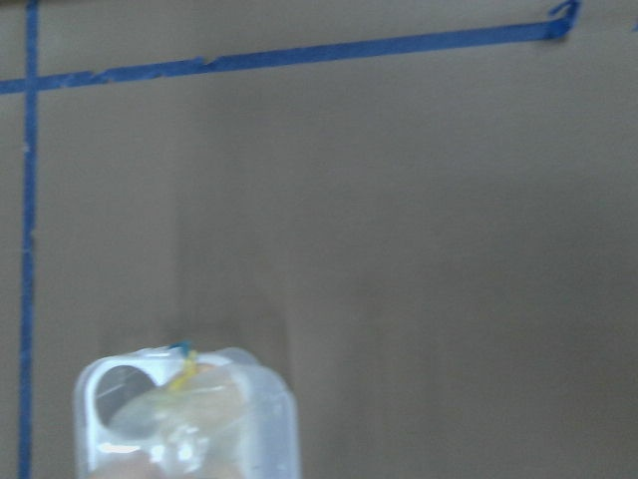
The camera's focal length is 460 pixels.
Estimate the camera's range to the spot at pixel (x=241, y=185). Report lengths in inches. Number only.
11.5
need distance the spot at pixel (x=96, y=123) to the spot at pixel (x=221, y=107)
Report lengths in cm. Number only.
9.1
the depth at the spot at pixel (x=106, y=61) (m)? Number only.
0.317
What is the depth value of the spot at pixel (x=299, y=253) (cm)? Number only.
28.5
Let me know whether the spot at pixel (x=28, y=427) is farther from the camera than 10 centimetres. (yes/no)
Yes
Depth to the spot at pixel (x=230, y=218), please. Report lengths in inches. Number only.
11.5
